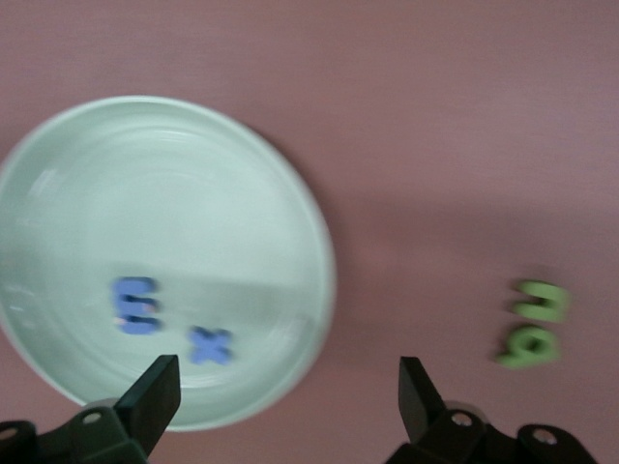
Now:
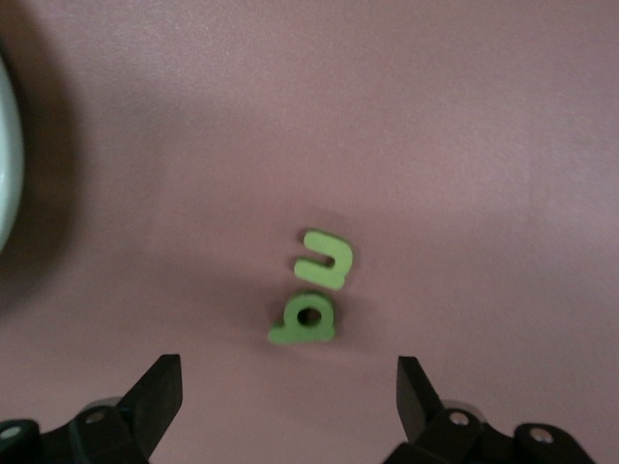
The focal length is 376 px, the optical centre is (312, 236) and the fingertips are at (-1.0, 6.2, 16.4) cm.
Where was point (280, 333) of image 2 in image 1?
[512, 360]
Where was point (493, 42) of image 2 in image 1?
out of view
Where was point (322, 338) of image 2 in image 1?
[548, 360]
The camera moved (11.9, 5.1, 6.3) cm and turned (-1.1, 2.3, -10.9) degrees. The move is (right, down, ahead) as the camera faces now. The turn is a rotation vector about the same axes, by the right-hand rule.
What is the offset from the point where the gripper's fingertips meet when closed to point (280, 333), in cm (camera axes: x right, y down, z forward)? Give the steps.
Match in image 1: (512, 360)
Lens distortion: small
Corrected for the turn = (512, 360) rotated by (1.1, -2.3, 10.9) degrees = (466, 383)
Parallax in x = 466 - 280 = 186 px
Pixels from centre = 466 - 312 = 154 px
Depth = (focal length * move right - pixels from centre * move ahead) / parallax = (376 * 11.9 - 154 * 6.3) / 186 = (4474.4 - 970.2) / 186 = 3504.2 / 186 = 18.8 cm
Right of the camera = (x - centre x) * depth / focal length = (280 - 312) * 18.8 / 376 = -1.6 cm
Down from the camera = (y - centre y) * depth / focal length = (333 - 236) * 18.8 / 376 = 4.9 cm
Offset = (right, down, depth) - fingertips = (-1.6, 4.9, 18.8) - (-1.0, 6.2, 16.4) = (-0.6, -1.3, 2.4) cm
Between the fingers? no
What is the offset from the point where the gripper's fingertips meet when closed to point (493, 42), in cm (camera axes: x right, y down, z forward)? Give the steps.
Match in image 1: out of view, so can't triangulate
Depth ~ 15.3 cm
Right of the camera ~ 7.5 cm
Down from the camera ~ -8.0 cm
Offset = (right, down, depth) - fingertips = (7.5, -8.0, 15.3) - (-1.0, 6.2, 16.4) = (8.5, -14.2, -1.1) cm
Between the fingers? no
